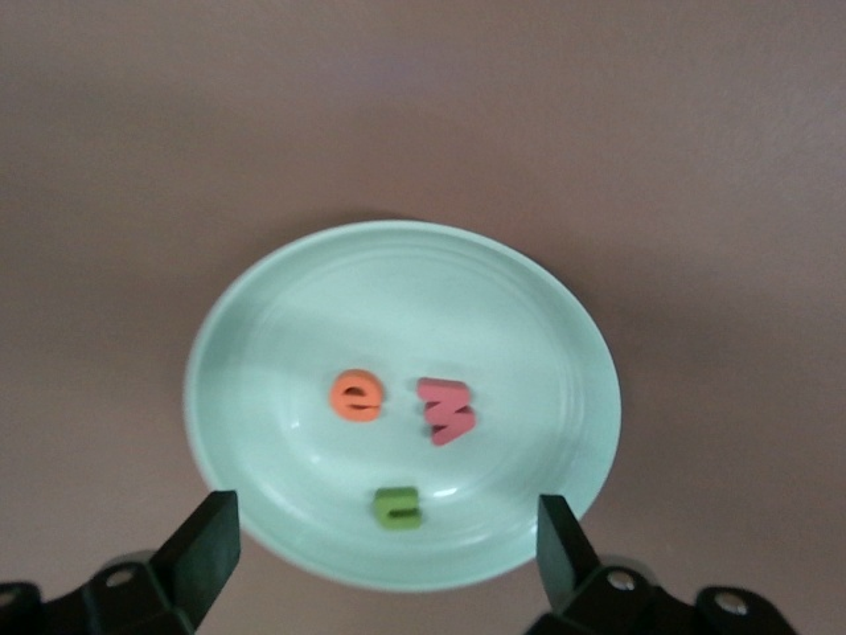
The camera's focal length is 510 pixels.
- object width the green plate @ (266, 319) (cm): 19.7
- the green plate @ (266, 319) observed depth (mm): 236
